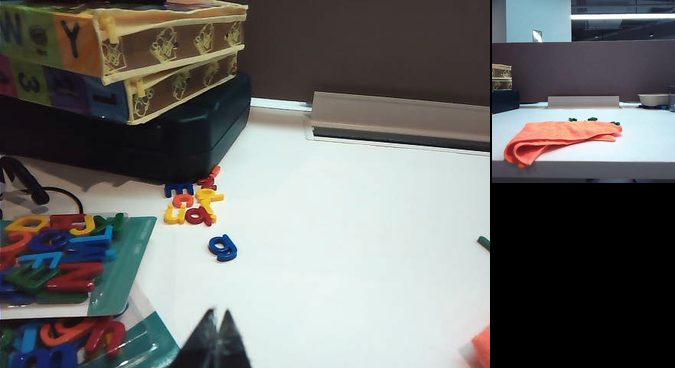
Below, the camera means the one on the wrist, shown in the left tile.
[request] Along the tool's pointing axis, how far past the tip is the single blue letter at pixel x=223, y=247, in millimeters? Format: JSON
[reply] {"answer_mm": 206}
